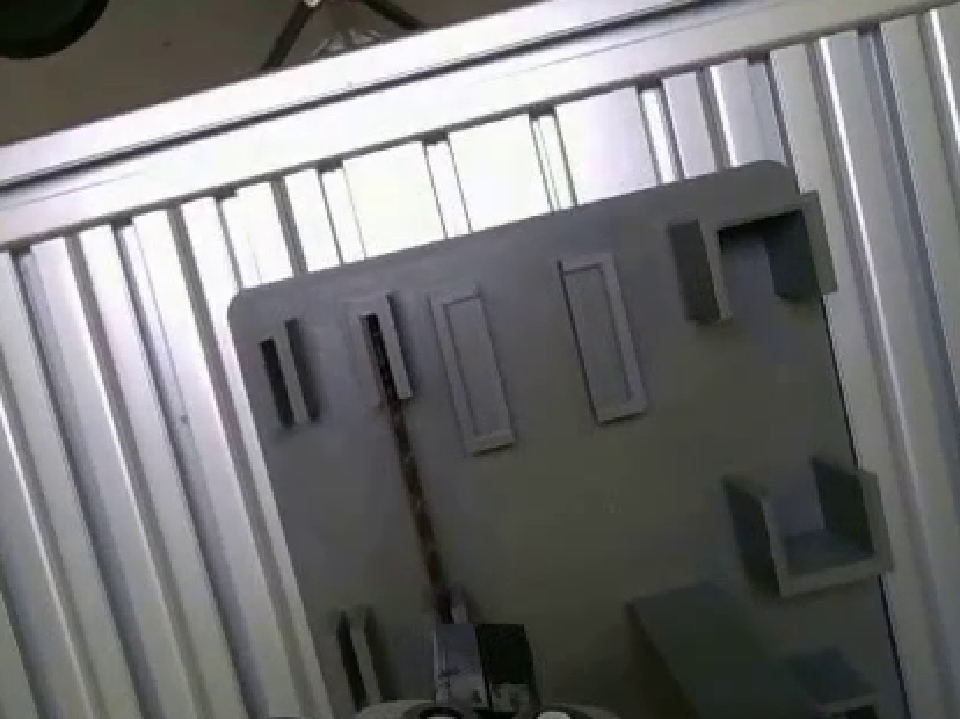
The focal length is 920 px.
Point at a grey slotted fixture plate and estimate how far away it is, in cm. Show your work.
Pixel: (592, 411)
Edge pixels: (298, 576), (852, 458)
Apparent size = √((852 - 298)² + (576 - 458)²) = 566 px
Physical size ≈ 20.5 cm
Depth = focal length · physical size / apparent size = 920 · 20.5 / 566 = 33.3 cm
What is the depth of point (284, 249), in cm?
33.3
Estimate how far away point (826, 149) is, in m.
0.325
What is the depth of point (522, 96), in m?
0.327
